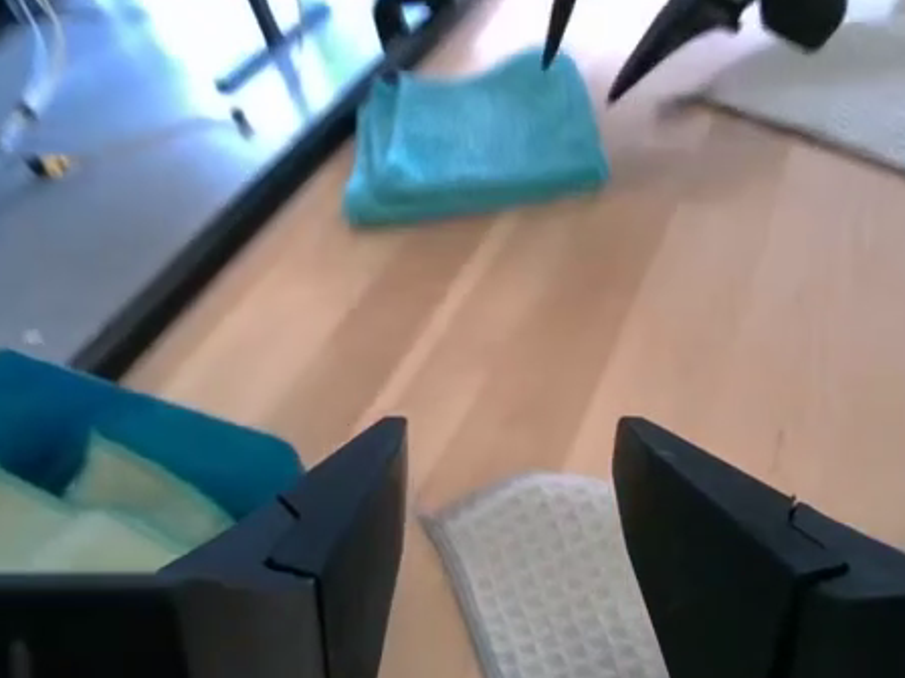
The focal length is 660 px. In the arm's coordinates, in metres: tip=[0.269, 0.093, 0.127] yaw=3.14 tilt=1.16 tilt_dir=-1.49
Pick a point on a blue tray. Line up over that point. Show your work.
Blue tray: at (104, 410)
Where the gripper would land: below the image
Error right in the image ≈ -0.173 m
Error up in the image ≈ 0.109 m
Image right, in the arm's axes = (cos(yaw), sin(yaw)) = (cos(3.14), sin(3.14)) = (-1.000, 0.002)
Image up, in the arm's axes = (-sin(yaw), cos(yaw)) = (-0.002, -1.000)
Move = error right × image right + error up × image up = -0.173 × (-1.000, 0.002) + 0.109 × (-0.002, -1.000) = (0.173, -0.109) m
New position = tip + move = (0.269, 0.093) + (0.173, -0.109) = (0.442, -0.016) m
Length of the move = √(0.173² + (-0.109)²) = 0.204 m
Lined up already (within 0.02 m)? 0.204 ≥ 0.02, so no
